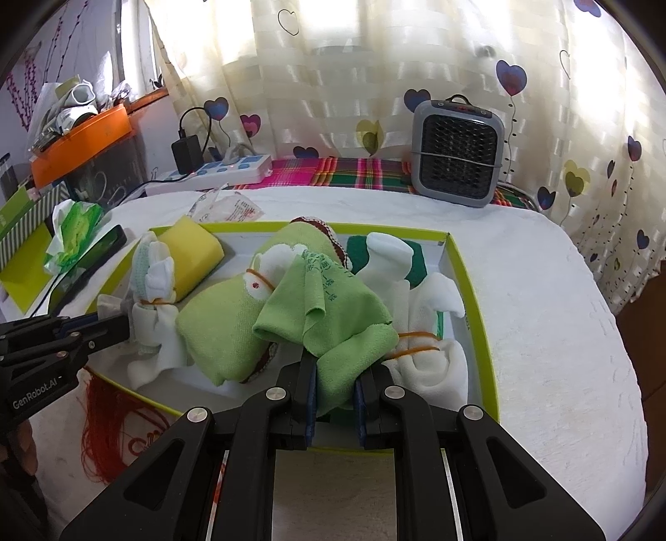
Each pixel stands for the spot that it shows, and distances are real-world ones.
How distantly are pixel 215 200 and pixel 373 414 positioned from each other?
280 mm

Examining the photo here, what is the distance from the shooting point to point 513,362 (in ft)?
0.448

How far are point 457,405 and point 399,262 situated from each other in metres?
0.075

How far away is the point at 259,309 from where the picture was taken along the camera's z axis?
128 millimetres

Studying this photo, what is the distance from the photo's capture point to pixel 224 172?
36.5 cm

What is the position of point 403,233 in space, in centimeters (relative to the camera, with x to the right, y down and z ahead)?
(5.5, -3.4, 18.4)

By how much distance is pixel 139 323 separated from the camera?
0.405 ft

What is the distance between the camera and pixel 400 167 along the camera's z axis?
1.306 ft

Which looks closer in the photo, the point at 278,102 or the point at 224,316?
the point at 224,316

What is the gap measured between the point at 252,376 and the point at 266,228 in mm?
116

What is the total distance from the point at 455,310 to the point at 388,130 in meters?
0.369

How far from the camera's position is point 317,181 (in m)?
0.364

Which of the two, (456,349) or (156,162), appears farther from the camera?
(156,162)

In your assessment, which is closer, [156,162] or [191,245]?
[191,245]

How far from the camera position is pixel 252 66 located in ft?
1.036

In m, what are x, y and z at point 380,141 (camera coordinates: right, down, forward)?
(0.085, -0.237, 0.390)

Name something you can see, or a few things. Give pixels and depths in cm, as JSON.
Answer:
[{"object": "rolled light-green towel", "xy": [225, 329], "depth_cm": 11.9}, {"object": "yellow sponge", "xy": [194, 246], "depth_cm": 17.9}, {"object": "loose green cloth", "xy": [329, 308], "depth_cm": 11.3}]

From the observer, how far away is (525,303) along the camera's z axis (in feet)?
0.560
